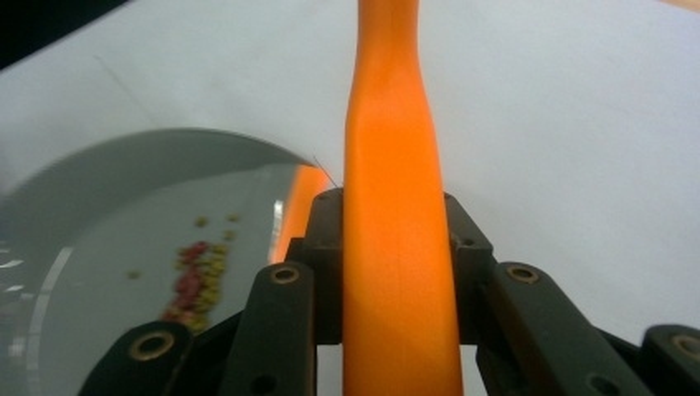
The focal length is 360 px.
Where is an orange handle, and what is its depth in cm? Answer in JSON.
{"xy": [400, 311], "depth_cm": 7.1}
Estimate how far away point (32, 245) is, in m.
0.189
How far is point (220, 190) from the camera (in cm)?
20.9
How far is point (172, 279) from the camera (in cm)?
18.5
